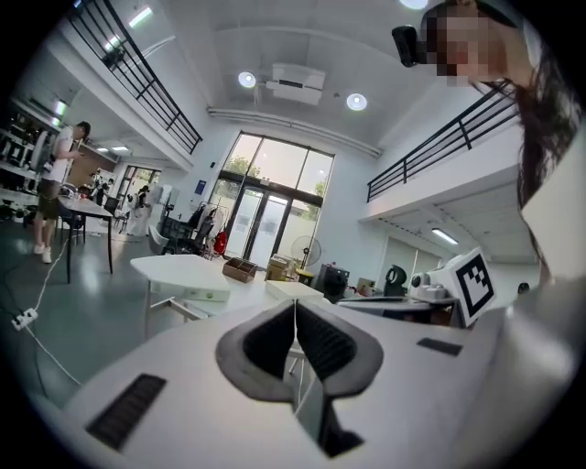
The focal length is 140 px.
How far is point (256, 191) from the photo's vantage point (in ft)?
13.503

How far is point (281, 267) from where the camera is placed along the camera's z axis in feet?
10.324

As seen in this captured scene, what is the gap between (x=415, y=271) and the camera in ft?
12.842

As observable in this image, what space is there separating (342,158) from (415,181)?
2754 millimetres

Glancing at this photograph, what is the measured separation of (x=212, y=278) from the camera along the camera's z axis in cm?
60.3

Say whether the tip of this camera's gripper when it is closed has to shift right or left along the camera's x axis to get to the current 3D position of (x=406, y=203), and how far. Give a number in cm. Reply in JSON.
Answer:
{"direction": "right", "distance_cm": 205.9}

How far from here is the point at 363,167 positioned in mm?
4078

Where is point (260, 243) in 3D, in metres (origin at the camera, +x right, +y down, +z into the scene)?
(-0.967, 0.326, 3.976)

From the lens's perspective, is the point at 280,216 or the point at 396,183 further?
the point at 280,216

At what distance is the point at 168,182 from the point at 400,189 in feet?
21.890

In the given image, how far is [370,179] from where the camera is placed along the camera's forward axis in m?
4.031

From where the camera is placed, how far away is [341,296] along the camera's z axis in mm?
2951

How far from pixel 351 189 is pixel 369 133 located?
219.0 centimetres

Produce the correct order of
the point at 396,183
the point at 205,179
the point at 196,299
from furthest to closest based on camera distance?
the point at 205,179, the point at 396,183, the point at 196,299

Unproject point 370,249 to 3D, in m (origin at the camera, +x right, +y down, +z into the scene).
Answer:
(2.341, 0.533, 3.849)

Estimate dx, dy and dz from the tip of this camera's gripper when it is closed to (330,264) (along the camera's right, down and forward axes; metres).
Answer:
(0.871, 0.718, 3.075)

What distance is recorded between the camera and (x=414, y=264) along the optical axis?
3941mm

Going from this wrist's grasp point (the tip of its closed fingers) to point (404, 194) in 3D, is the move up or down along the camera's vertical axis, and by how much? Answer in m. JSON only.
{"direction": "up", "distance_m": 0.771}

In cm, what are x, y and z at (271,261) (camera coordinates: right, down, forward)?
(-51.6, 69.5, 318.2)

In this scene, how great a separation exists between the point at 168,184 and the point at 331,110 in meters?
6.007

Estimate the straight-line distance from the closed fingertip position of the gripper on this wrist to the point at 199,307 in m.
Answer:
0.525

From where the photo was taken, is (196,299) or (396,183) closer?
(196,299)

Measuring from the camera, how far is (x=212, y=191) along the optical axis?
13.093ft

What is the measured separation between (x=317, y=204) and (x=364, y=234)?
1.722 meters

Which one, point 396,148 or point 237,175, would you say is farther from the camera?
point 237,175

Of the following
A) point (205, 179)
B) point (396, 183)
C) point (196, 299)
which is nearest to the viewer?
point (196, 299)

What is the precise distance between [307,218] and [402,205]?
256.0 cm
